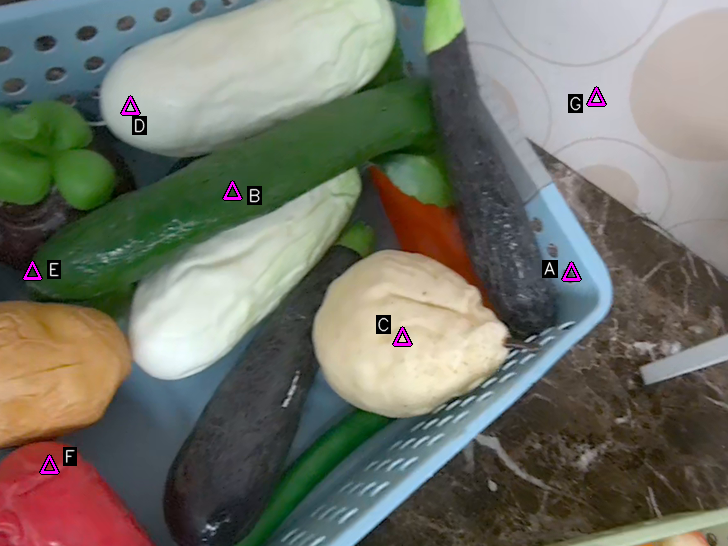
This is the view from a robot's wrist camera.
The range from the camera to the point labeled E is 0.22 m.
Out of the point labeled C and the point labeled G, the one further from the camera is the point labeled G.
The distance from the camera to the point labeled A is 0.27 m.
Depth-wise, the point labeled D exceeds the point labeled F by 0.04 m.
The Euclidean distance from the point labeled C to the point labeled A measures 0.10 m.
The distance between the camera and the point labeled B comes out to 0.23 m.
